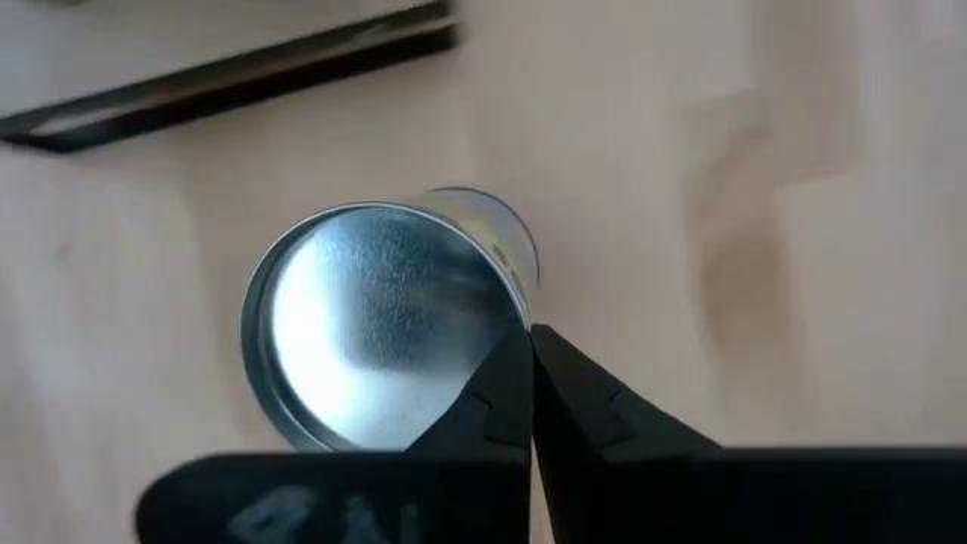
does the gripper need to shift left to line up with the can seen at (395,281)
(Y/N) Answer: Y.
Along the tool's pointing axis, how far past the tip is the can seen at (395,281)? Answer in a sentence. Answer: Measured along the approach axis, the fingertips are short of the can seen at (395,281) by 0.008 meters.
